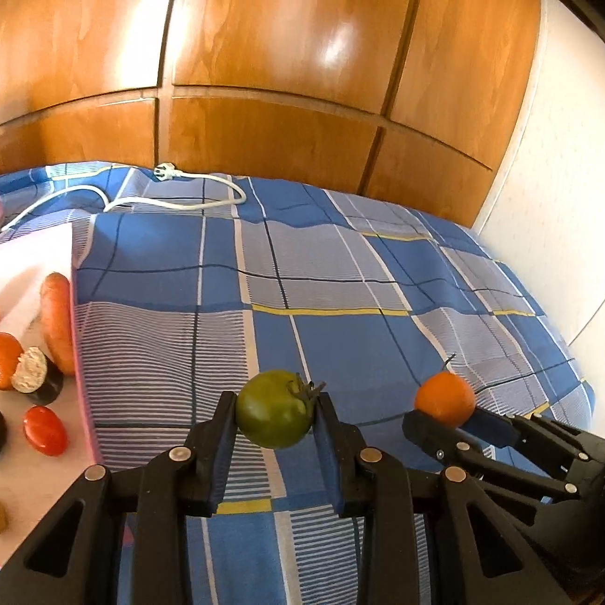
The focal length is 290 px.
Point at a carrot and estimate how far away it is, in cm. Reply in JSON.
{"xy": [55, 288], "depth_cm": 17.1}
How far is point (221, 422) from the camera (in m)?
0.094
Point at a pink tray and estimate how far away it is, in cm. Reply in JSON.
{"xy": [34, 257], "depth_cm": 22.1}
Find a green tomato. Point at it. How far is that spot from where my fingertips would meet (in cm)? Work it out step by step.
Where the fingertips would meet: pixel (273, 398), depth ≈ 13.1 cm
Green tomato: pixel (274, 408), depth ≈ 10.0 cm
Forward = object depth − fingertip depth = 10.0 − 13.1 = -3.1 cm
Right of the fingertips ≈ 0.1 cm
Down from the fingertips ≈ -0.4 cm
Distance = √(forward² + right² + down²) = √((-3.1)² + 0.1² + (-0.4)²) = 3.1 cm
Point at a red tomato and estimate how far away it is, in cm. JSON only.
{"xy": [44, 431], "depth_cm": 11.0}
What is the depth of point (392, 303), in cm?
27.8
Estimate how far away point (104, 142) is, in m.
0.344
